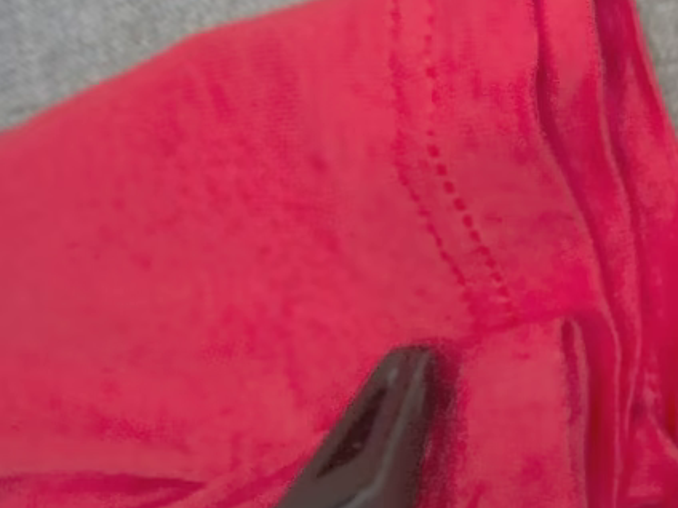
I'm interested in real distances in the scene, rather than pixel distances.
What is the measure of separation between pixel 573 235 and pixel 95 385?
0.076m

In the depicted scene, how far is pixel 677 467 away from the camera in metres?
0.085

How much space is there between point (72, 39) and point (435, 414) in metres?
0.080

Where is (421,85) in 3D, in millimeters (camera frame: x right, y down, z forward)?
(9, -19, 92)

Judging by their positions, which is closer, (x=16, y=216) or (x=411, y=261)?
(x=411, y=261)

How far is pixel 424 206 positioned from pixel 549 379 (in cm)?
2.5

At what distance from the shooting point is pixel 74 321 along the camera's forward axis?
5.05 inches

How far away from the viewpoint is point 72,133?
12.4cm

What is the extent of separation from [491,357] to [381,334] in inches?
0.65

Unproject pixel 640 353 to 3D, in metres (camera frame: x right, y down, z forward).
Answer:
(0.035, 0.012, 0.089)

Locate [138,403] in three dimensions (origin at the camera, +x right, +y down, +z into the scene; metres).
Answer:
(-0.028, 0.022, 0.125)

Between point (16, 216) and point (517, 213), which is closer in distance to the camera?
point (517, 213)

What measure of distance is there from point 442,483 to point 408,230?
32 millimetres

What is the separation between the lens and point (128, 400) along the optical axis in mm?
125

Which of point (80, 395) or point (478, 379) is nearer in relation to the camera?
point (478, 379)

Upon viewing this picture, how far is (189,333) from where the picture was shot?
0.394 feet

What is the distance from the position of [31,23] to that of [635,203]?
98mm

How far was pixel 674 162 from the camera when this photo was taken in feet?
0.284

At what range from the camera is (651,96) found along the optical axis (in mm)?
87

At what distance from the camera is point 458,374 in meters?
0.100

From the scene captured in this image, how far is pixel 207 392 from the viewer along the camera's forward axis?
11.9cm
